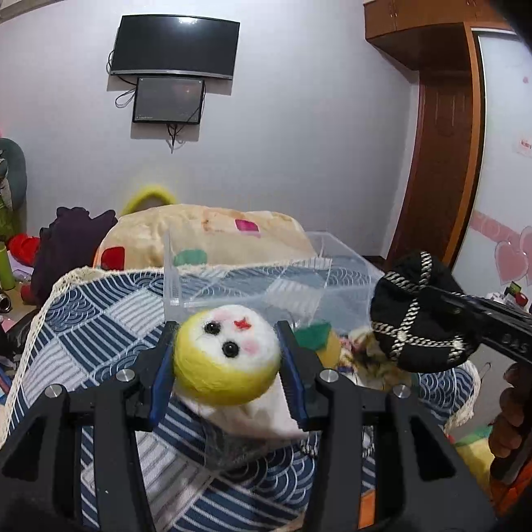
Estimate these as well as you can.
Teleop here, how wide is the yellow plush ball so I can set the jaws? ~4.1 cm
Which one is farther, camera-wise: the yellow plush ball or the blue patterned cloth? the blue patterned cloth
